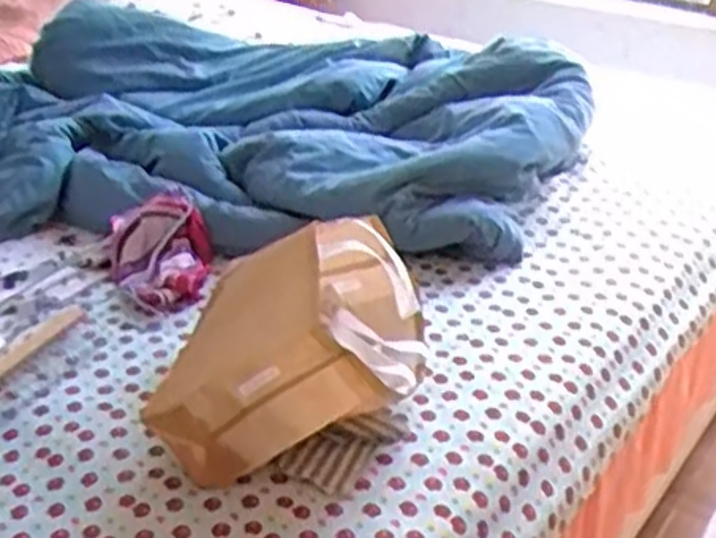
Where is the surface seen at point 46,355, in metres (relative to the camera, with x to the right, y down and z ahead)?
(-0.417, 0.115, 1.283)

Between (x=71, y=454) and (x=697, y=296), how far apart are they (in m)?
0.988

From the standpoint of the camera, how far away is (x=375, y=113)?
1.853 m

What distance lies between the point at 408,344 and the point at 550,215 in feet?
1.700

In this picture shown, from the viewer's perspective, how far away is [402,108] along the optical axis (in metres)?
1.870

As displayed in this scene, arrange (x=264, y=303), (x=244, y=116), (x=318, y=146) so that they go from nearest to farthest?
(x=264, y=303), (x=318, y=146), (x=244, y=116)

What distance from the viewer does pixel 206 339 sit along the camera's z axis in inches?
43.69

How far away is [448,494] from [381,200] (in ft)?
1.800

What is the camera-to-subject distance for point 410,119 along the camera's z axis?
6.207 feet

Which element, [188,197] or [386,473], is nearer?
[386,473]

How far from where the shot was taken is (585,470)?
1.258m

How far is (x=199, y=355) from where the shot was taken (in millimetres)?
1103

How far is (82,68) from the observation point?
182.8 cm

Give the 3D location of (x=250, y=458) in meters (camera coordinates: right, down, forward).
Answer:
(-0.121, 0.212, 1.079)

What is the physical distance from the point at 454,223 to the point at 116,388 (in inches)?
23.34

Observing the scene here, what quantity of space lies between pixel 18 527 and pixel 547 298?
81.1cm

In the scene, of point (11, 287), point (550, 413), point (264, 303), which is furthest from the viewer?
point (11, 287)

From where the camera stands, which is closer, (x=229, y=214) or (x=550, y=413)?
(x=550, y=413)

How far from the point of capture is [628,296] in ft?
4.870

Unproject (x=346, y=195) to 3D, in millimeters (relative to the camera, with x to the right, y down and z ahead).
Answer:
(-18, -117, 1529)

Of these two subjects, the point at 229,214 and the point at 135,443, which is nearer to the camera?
the point at 135,443

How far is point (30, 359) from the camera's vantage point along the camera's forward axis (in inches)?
50.18

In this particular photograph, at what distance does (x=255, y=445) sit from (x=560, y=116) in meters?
0.896
